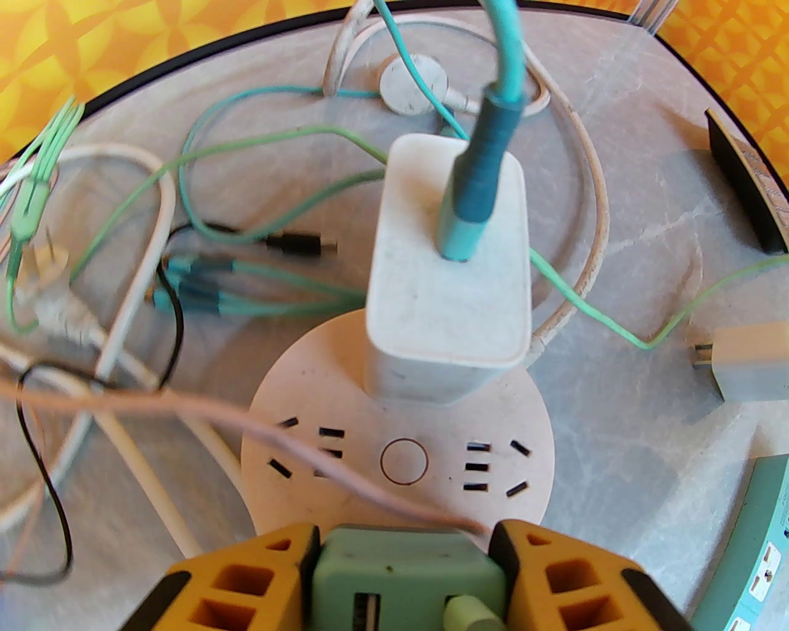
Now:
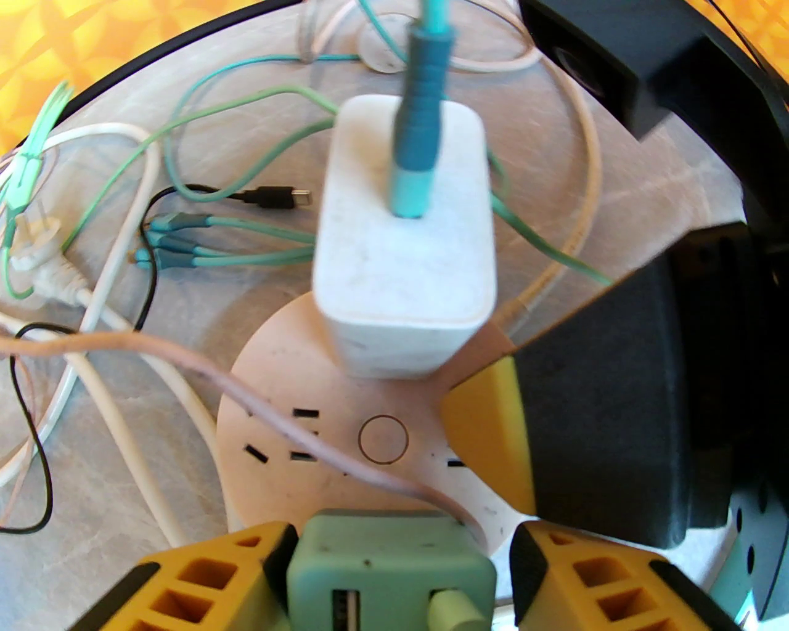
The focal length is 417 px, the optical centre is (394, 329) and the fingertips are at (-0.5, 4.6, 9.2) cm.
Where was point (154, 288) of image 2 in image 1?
[180, 339]
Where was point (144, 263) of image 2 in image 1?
[164, 306]
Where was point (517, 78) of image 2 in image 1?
[529, 123]
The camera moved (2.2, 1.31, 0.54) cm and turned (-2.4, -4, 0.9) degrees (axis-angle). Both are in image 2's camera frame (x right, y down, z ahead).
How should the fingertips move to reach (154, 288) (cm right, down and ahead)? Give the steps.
Match in image 1: (180, 339)
Lens distortion: too large to triangulate
Estimated depth ≈ 13.3 cm
Right of the camera ≈ -8.9 cm
Down from the camera ≈ -1.5 cm
Offset = (right, down, depth) - fingertips = (-8.9, -1.5, 13.3) - (-0.5, 4.6, 9.2) = (-8.4, -6.1, 4.1) cm
Between the fingers? no
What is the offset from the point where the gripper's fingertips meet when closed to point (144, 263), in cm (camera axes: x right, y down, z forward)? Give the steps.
Match in image 1: (164, 306)
Lens distortion: too large to triangulate
Estimated depth ≈ 14.8 cm
Right of the camera ≈ -10.5 cm
Down from the camera ≈ -2.8 cm
Offset = (right, down, depth) - fingertips = (-10.5, -2.8, 14.8) - (-0.5, 4.6, 9.2) = (-10.0, -7.4, 5.6) cm
Between the fingers? no
